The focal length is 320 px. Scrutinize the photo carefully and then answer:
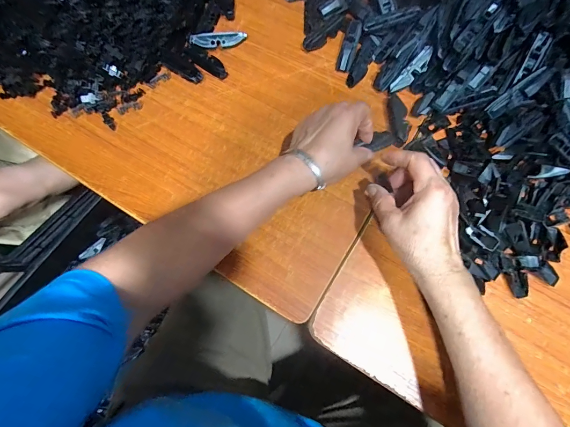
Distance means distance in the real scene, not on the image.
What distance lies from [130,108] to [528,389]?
55.0cm

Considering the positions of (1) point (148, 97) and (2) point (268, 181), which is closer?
(2) point (268, 181)

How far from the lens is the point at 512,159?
1.292 feet

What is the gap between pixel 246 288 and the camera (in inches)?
14.81

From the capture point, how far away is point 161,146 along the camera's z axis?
17.44 inches

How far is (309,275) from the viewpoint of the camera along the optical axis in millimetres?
377

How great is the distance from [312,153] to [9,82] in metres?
0.481

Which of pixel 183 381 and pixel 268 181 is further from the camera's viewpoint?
pixel 183 381

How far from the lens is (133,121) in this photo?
18.01 inches

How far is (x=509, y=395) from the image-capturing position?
24.7 centimetres

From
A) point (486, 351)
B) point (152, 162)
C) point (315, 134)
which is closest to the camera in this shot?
point (486, 351)

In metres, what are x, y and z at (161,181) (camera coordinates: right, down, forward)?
(-0.165, -0.043, 0.425)

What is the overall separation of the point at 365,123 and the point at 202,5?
0.327 metres

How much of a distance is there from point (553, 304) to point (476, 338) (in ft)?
0.554

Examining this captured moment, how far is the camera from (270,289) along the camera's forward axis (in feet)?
1.229

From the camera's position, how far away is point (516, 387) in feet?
0.817

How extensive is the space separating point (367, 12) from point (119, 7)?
1.145 ft

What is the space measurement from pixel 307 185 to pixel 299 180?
1.1 centimetres

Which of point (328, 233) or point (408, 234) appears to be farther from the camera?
point (328, 233)

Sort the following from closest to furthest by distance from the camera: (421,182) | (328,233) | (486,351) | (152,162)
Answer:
(486,351)
(421,182)
(328,233)
(152,162)

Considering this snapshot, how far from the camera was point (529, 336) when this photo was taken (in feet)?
1.146

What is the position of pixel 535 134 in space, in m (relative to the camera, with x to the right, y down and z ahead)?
(0.320, -0.101, 0.408)

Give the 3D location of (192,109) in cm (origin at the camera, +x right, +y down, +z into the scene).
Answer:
(-13.3, -15.1, 46.0)
